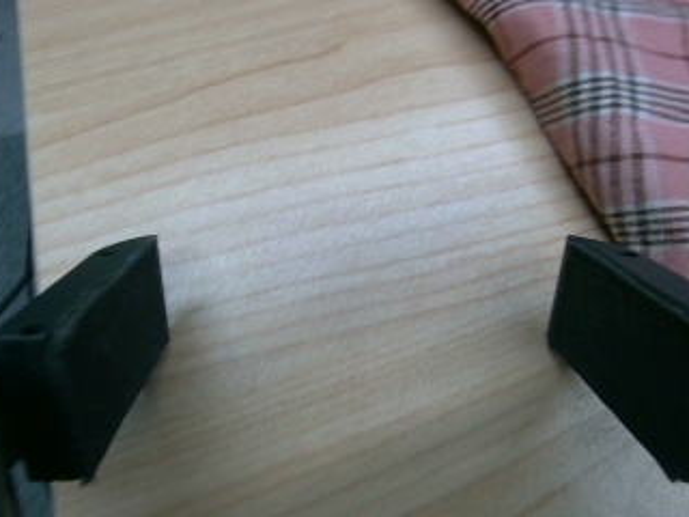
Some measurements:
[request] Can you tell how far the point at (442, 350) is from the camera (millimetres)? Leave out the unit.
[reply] 100
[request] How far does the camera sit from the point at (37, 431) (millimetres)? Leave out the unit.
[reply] 59
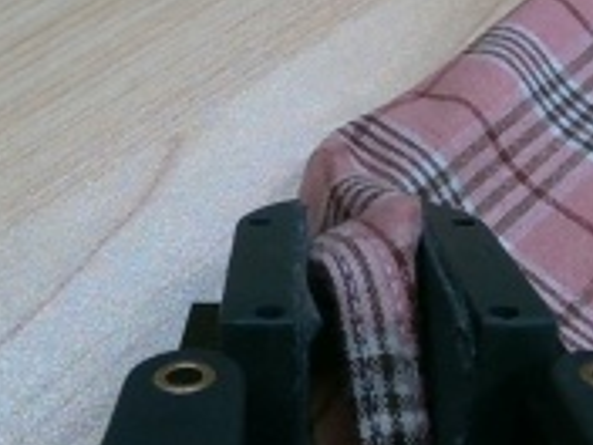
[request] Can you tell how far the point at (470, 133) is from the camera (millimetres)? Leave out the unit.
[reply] 110
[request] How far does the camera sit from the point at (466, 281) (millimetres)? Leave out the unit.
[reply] 79
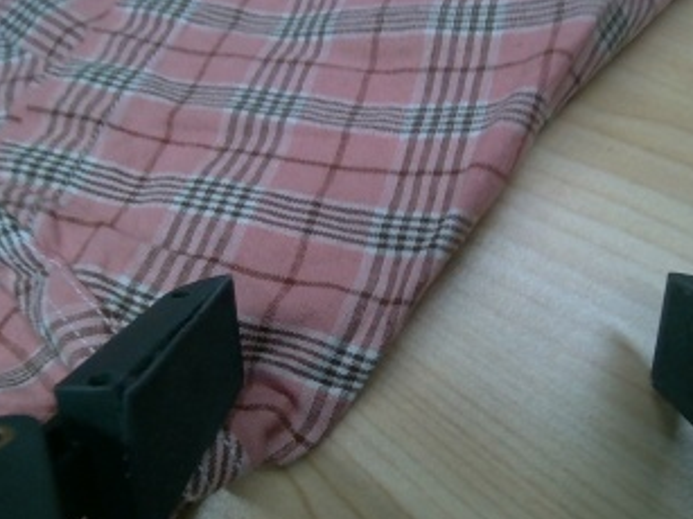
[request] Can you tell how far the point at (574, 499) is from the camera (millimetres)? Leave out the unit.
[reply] 85
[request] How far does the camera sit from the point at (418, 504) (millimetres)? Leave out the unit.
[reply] 88
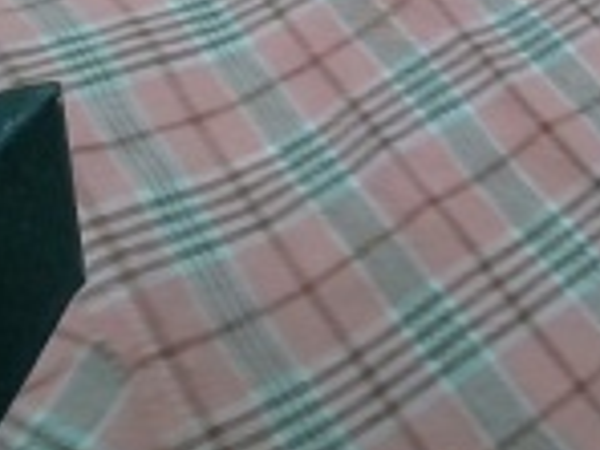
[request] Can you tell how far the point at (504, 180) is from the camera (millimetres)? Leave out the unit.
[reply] 185
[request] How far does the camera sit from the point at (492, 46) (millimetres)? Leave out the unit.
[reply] 199
